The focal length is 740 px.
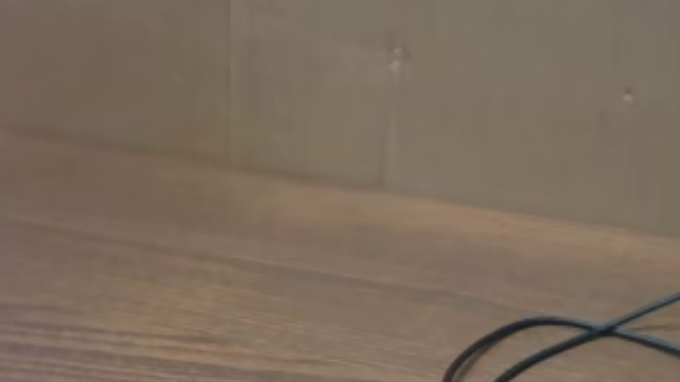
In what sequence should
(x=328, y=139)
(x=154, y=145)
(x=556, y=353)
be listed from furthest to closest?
1. (x=154, y=145)
2. (x=328, y=139)
3. (x=556, y=353)

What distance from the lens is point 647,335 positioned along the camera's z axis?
44.0cm

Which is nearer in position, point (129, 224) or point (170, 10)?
point (129, 224)

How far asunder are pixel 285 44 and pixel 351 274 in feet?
0.73

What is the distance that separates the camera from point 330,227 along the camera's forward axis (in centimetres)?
58.1

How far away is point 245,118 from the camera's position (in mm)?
666

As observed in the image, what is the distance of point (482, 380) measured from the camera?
40.3 centimetres

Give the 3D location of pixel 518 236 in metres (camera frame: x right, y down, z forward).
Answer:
(0.143, 0.036, 0.570)

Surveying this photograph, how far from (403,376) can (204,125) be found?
352 mm

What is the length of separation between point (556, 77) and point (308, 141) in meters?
0.22

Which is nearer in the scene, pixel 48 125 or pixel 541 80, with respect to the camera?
pixel 541 80

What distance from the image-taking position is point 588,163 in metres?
0.58

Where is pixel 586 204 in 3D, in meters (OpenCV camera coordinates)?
(0.207, 0.011, 0.594)

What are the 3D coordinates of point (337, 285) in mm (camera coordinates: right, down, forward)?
(0, 64, 497)

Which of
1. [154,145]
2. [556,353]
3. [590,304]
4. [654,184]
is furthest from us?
[154,145]

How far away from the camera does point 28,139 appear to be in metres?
0.74

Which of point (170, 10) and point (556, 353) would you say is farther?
point (170, 10)

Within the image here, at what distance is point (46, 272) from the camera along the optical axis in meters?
0.51

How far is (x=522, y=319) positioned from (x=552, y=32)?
232mm

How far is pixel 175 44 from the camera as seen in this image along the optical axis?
0.66 m

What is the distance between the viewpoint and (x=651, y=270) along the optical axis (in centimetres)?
52.2

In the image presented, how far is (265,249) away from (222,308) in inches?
3.15

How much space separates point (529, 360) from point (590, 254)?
156 mm
